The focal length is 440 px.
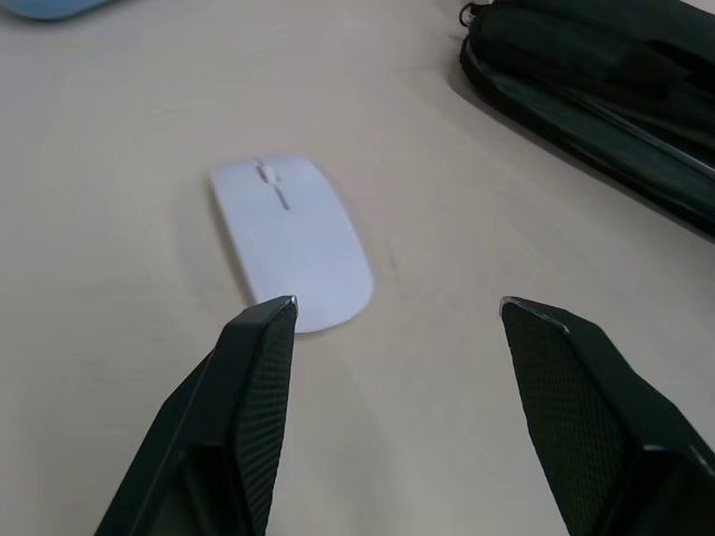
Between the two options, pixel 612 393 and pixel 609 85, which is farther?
pixel 609 85

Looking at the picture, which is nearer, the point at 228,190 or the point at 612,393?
the point at 612,393

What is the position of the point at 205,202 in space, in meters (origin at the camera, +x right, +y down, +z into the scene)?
(-0.083, -0.035, 0.238)

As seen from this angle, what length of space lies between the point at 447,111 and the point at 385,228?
136mm

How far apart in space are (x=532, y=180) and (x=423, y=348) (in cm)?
16.6

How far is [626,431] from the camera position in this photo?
0.057 meters

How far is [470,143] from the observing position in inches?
12.24

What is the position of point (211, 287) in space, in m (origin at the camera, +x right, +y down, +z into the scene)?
(-0.069, 0.010, 0.205)

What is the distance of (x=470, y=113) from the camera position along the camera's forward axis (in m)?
0.332

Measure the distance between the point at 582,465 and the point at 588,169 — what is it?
295 millimetres

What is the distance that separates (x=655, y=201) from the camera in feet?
0.965

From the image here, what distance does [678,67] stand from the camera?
0.295 meters

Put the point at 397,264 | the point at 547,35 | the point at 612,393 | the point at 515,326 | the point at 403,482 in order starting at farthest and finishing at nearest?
the point at 547,35
the point at 397,264
the point at 403,482
the point at 515,326
the point at 612,393

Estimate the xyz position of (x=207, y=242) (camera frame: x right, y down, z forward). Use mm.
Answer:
(-76, -12, 222)

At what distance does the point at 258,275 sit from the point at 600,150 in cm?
24.6

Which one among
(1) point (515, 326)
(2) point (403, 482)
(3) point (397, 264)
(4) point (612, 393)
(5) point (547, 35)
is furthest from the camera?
(5) point (547, 35)

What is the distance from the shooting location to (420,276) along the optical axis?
22.7 centimetres

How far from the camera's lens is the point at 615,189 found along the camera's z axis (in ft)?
0.995

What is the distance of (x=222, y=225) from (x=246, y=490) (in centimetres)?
18.6

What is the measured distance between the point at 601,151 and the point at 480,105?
0.094 meters

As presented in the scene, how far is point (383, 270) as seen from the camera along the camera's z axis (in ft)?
0.746

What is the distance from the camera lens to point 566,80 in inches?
12.31

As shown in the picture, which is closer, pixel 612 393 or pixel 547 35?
pixel 612 393
